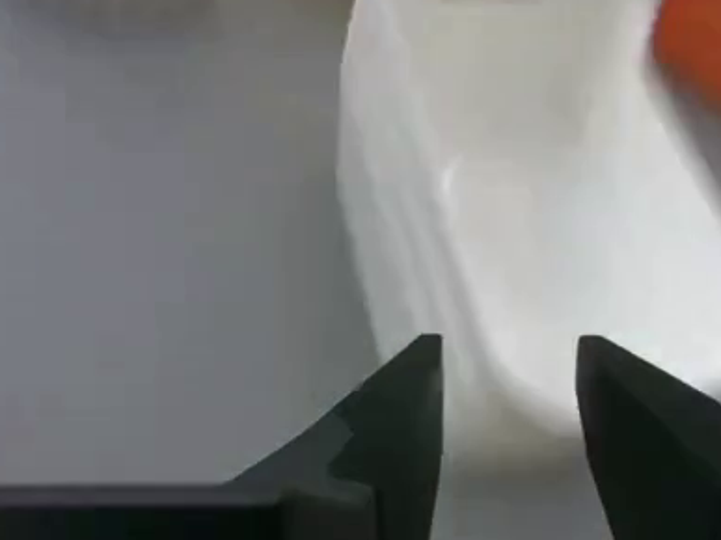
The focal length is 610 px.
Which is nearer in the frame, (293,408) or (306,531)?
(306,531)

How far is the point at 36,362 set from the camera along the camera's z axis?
268mm

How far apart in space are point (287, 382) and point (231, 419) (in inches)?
1.11

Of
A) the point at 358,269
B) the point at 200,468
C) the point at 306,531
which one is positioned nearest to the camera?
the point at 306,531

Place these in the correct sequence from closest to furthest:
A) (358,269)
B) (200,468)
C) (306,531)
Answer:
(306,531) → (200,468) → (358,269)

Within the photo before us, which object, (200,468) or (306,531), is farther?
(200,468)

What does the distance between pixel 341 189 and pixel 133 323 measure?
0.392 ft

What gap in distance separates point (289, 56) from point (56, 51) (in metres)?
0.123

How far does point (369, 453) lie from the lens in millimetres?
65

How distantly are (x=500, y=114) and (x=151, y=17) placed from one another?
20.7 centimetres

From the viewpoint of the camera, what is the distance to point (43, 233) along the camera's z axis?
296 millimetres

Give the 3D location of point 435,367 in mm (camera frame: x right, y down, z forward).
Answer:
(12, 15, 94)

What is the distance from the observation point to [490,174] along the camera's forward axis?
34.0 cm

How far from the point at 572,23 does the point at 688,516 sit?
0.273 m

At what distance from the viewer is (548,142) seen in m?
0.327

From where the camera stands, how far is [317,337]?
295 millimetres

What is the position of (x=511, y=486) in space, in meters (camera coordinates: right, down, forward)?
(0.071, 0.102, 0.278)

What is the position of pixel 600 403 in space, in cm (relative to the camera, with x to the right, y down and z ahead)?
(3.7, 2.1, 8.9)

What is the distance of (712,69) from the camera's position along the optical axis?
1.376ft

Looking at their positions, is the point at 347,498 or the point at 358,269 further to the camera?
the point at 358,269

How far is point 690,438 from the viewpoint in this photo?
0.063 meters

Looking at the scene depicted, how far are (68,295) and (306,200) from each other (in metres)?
0.119

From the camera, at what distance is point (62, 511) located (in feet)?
0.127
